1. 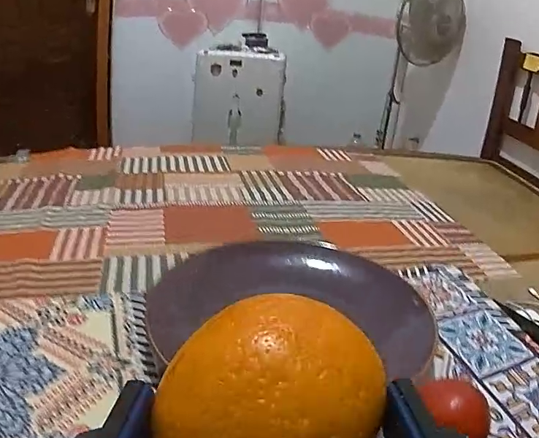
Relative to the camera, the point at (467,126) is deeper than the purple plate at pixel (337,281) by 149.9 centimetres.
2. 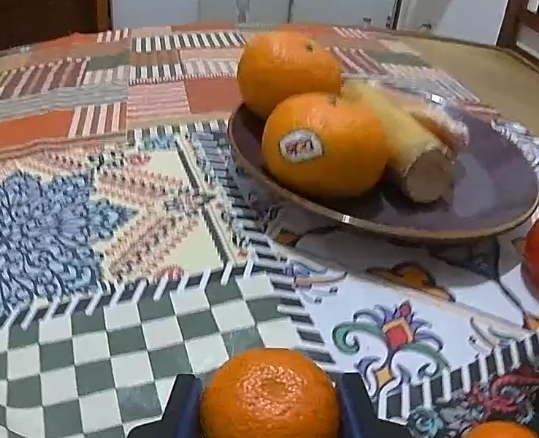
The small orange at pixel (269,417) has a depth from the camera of 9.6 centimetres.
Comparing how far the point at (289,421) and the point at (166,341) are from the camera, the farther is the point at (166,341).
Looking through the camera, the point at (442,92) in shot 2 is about 96.5 centimetres away.
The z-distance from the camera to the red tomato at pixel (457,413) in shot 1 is 19.4 centimetres.
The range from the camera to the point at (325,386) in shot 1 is 9.2 centimetres.
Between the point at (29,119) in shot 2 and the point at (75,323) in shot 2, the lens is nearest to the point at (75,323) in shot 2.
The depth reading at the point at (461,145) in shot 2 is 25.4 centimetres.
